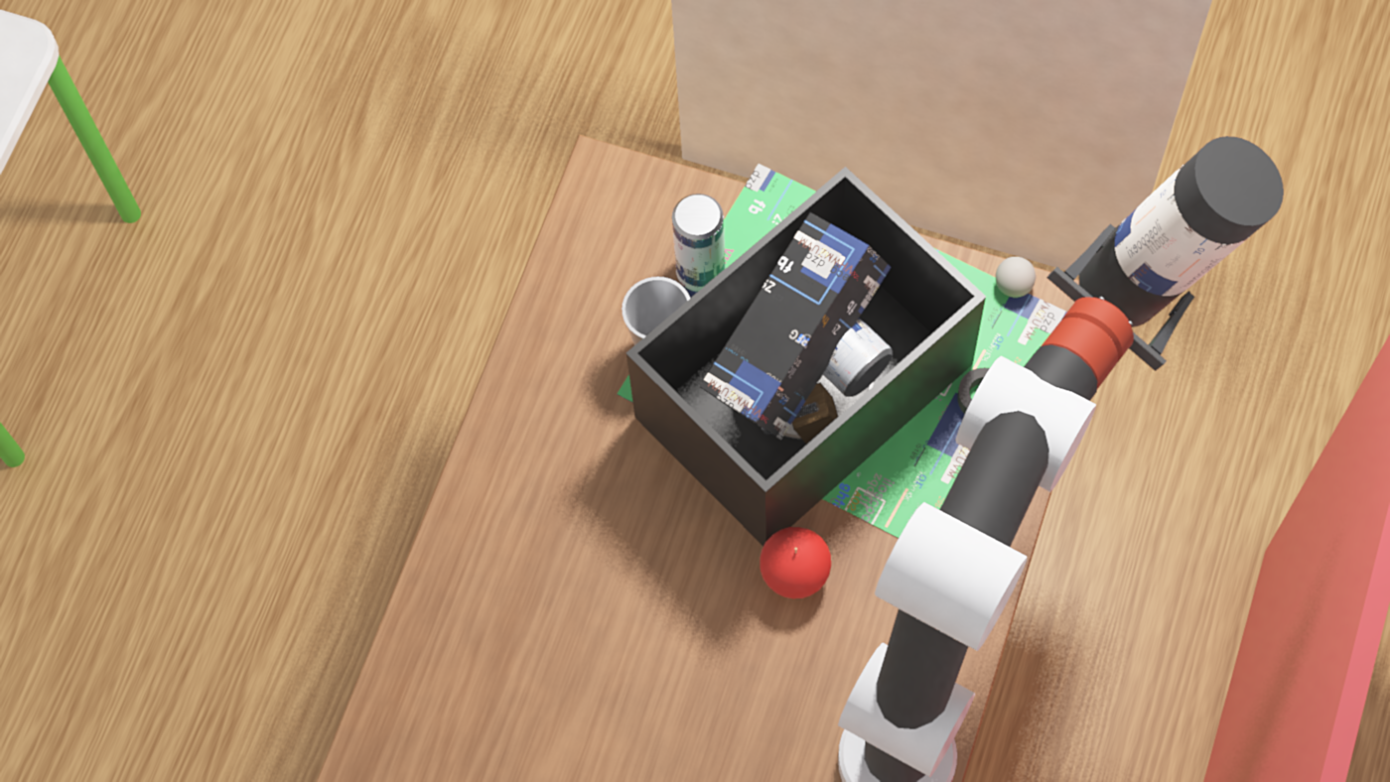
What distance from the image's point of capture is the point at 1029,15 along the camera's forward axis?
2775 millimetres

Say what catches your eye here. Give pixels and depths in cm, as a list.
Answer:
- ball [1015,277]: 257.1 cm
- bottle [1185,228]: 218.8 cm

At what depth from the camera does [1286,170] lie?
3.36m

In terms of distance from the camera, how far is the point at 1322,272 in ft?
10.82

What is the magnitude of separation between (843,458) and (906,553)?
1.629ft

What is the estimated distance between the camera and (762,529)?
2.46m

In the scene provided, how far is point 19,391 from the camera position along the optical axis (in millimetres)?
3286

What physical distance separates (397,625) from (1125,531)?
109.6 cm

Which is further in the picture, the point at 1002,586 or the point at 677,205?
the point at 677,205

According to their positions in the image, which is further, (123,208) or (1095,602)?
(123,208)

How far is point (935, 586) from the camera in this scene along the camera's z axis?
197.3 cm

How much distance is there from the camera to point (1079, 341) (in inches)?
86.79

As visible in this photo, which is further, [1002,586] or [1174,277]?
[1174,277]

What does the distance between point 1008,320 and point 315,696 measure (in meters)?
1.07

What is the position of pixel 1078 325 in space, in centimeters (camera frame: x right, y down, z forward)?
(34.8, -5.9, 221.6)

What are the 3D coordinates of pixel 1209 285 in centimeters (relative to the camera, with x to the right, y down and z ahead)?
(69.3, -14.2, 329.6)

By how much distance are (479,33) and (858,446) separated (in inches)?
48.97

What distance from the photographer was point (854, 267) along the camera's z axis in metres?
2.36
